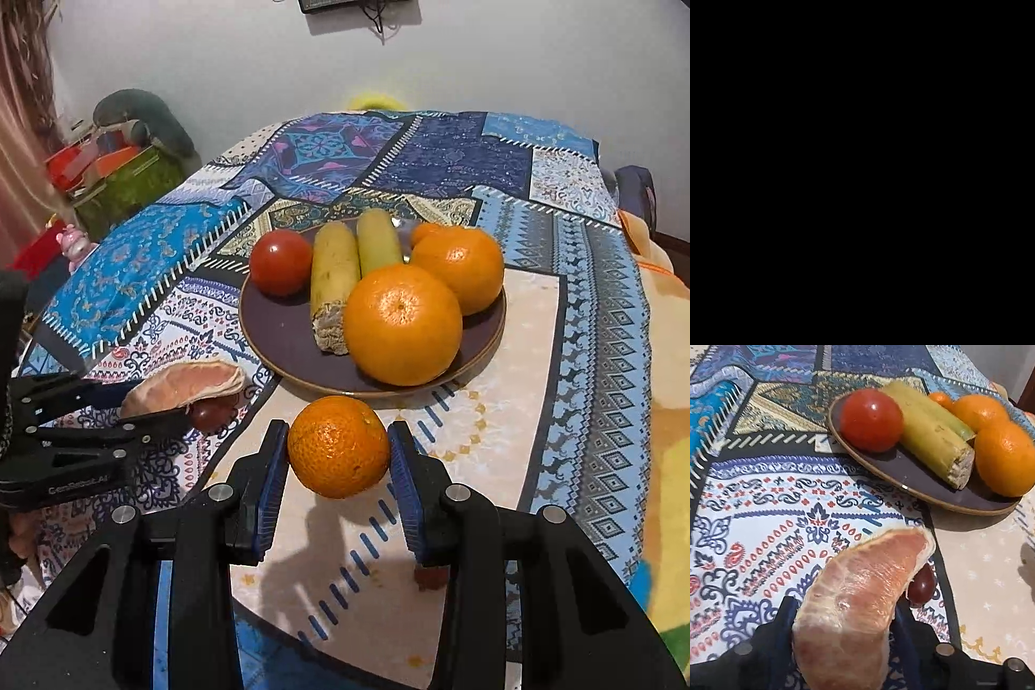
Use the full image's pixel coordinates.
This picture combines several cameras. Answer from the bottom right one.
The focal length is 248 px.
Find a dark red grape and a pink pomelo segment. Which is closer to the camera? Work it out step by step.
Dark red grape: pixel (922, 587), depth ≈ 12.9 cm
Pink pomelo segment: pixel (860, 614), depth ≈ 10.3 cm
Depths: 10.3 < 12.9
Closer: pink pomelo segment
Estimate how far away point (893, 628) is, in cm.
10.6
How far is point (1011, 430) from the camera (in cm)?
14.4
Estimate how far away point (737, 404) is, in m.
0.219
